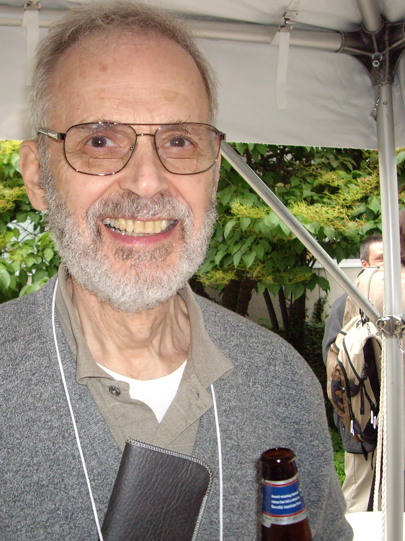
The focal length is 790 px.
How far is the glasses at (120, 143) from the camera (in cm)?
69.3
